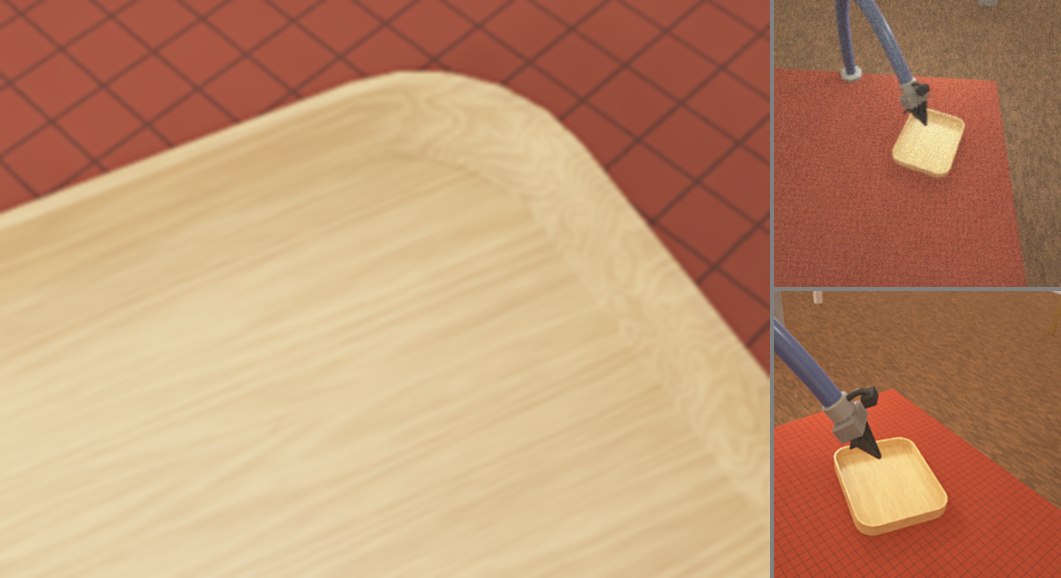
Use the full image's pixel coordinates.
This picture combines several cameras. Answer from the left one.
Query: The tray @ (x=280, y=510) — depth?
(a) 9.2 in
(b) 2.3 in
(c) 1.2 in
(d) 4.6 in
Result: (a) 9.2 in
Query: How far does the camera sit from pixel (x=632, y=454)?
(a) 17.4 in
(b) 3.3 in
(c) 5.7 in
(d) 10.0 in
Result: (d) 10.0 in
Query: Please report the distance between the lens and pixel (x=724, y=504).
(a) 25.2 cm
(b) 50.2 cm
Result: (a) 25.2 cm
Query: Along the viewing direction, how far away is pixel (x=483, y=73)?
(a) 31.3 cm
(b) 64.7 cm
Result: (a) 31.3 cm
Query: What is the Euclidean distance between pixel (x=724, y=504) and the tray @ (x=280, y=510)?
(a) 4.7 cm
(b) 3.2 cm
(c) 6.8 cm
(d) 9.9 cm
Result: (d) 9.9 cm
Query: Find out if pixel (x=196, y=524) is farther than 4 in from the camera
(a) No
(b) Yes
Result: (b) Yes
